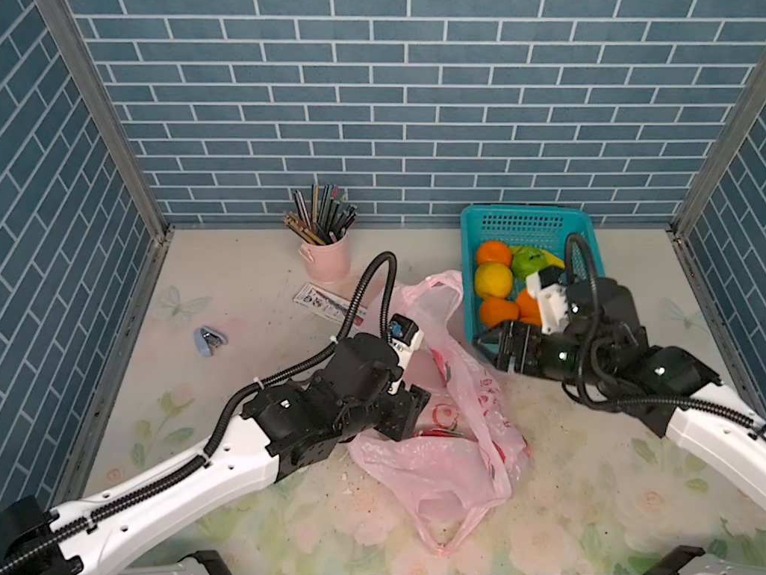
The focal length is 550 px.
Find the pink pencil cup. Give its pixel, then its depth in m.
(319, 259), 1.064 m
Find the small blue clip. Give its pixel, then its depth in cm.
(207, 340), 101.8 cm
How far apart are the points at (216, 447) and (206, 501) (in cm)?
4.5
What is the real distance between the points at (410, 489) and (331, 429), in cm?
26.6
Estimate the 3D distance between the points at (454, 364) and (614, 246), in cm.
56.6
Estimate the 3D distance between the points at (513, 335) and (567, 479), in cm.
34.2
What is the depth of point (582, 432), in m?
0.930
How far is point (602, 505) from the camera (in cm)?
85.8
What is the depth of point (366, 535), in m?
0.830
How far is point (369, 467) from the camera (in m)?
0.760
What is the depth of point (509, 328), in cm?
68.4
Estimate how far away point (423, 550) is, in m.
0.814
